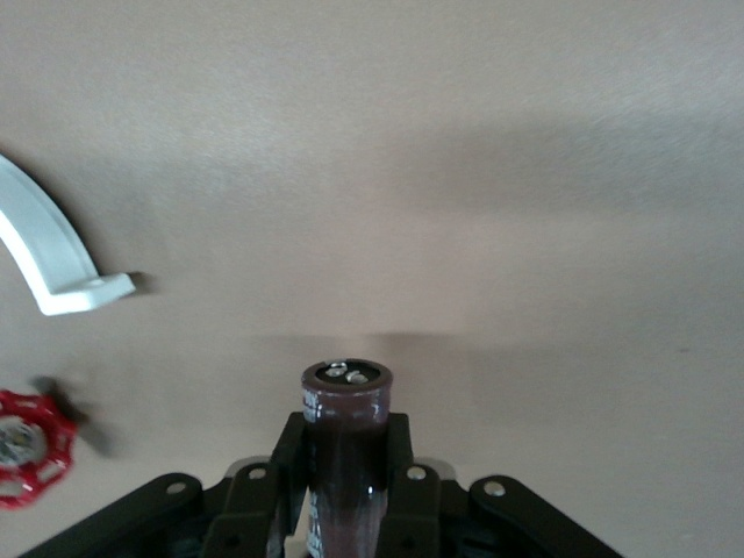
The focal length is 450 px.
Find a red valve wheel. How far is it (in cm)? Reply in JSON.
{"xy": [37, 436], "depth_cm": 19.8}
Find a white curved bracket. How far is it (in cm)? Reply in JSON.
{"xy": [50, 255], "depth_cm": 17.7}
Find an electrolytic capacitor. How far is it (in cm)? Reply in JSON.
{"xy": [347, 392], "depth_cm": 13.2}
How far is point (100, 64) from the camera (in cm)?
17.0
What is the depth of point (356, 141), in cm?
16.8
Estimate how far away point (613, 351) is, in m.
0.18
